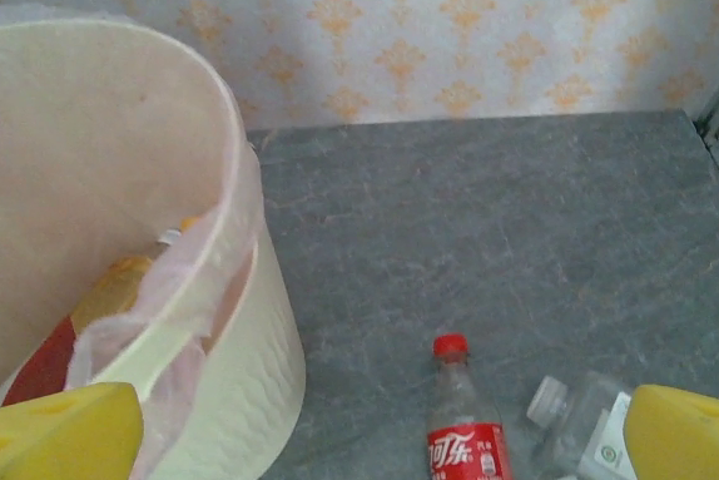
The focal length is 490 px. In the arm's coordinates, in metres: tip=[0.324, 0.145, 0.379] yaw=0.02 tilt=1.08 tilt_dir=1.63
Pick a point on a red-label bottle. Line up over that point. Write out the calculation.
Red-label bottle: pixel (467, 459)
Spot straight below the gripper: below the image
Offset right in the image ≈ 0.042 m
Offset up in the image ≈ 0.043 m
Image right, in the arm's axes = (cos(yaw), sin(yaw)) = (cos(0.02), sin(0.02)) = (1.000, 0.020)
Image up, in the arm's axes = (-sin(yaw), cos(yaw)) = (-0.020, 1.000)
Move = offset right × image right + offset up × image up = 0.042 × (1.000, 0.020) + 0.043 × (-0.020, 1.000) = (0.041, 0.044) m
New position = tip + move = (0.324, 0.145) + (0.041, 0.044) = (0.365, 0.189) m
Distance to move = √(0.041² + 0.044²) = 0.060 m
Lined up before moving (within 0.02 m)? 0.060 ≥ 0.02, so no
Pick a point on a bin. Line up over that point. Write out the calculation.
Bin: pixel (165, 341)
Spot straight below the gripper: below the image
Offset right in the image ≈ -0.090 m
Offset up in the image ≈ 0.047 m
Image right, in the arm's axes = (cos(yaw), sin(yaw)) = (cos(0.02), sin(0.02)) = (1.000, 0.020)
Image up, in the arm's axes = (-sin(yaw), cos(yaw)) = (-0.020, 1.000)
Move = offset right × image right + offset up × image up = -0.090 × (1.000, 0.020) + 0.047 × (-0.020, 1.000) = (-0.091, 0.045) m
New position = tip + move = (0.324, 0.145) + (-0.091, 0.045) = (0.233, 0.190) m
Distance to move = √((-0.091)² + 0.045²) = 0.102 m
Lined up before moving (within 0.02 m)? 0.102 ≥ 0.02, so no
